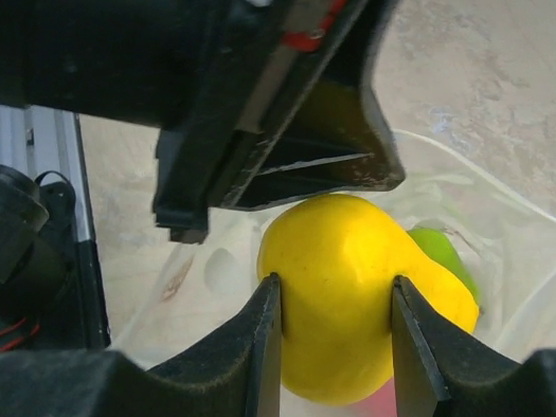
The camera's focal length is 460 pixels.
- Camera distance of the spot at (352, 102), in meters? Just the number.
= 0.130
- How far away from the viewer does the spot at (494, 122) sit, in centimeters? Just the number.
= 46.4
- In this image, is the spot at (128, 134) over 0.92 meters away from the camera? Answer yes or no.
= No.
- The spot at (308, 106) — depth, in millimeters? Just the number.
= 138
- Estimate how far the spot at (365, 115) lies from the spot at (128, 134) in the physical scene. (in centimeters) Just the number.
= 41.5
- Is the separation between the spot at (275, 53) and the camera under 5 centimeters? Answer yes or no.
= No.
